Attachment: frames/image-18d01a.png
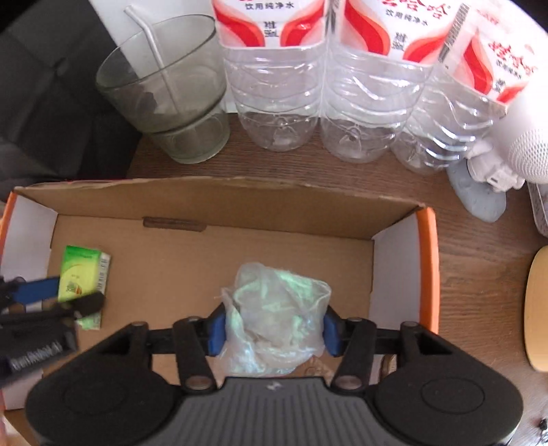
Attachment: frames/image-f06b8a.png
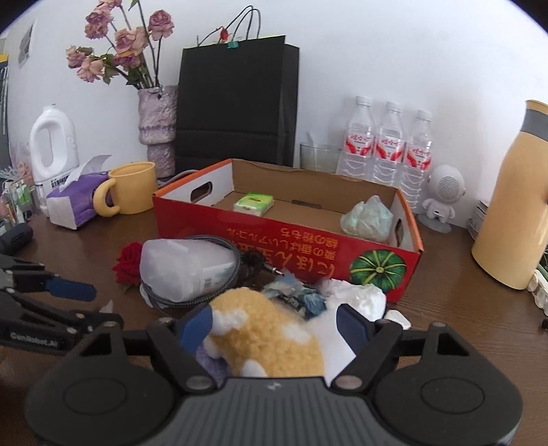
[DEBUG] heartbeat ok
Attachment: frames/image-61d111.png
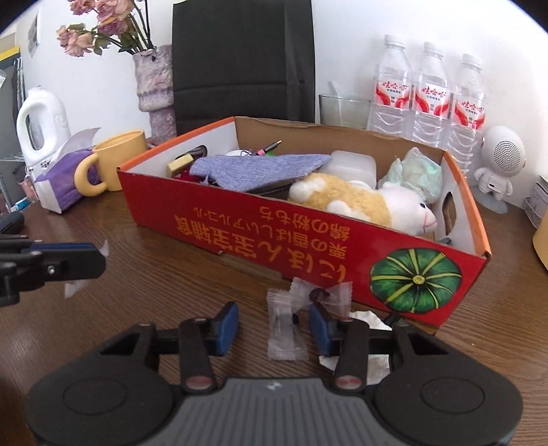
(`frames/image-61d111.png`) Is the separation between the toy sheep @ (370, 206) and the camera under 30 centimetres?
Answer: yes
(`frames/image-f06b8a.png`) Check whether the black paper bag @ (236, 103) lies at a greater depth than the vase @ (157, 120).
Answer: no
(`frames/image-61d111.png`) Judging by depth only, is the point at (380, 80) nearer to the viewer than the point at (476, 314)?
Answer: no
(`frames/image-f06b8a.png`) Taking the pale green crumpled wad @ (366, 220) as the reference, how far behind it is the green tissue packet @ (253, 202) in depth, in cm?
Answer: 7.9
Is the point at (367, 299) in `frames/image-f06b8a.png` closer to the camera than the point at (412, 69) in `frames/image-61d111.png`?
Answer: yes
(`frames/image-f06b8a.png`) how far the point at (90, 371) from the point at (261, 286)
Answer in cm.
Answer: 23.0
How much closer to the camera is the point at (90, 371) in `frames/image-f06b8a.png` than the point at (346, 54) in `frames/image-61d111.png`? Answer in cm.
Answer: 28.7
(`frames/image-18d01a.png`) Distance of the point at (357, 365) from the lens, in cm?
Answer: 6.3
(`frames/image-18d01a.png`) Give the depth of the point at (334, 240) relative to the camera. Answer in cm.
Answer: 18.3
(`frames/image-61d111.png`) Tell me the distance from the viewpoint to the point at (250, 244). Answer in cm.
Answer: 19.4
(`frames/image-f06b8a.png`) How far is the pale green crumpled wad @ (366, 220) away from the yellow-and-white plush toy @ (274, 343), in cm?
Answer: 26.1
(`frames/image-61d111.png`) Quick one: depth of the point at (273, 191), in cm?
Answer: 23.7
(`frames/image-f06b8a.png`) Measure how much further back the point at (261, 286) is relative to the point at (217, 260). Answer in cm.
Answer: 4.6
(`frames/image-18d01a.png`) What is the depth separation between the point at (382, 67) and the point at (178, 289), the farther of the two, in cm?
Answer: 8.1
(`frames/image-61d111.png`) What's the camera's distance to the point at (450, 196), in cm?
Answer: 21.9
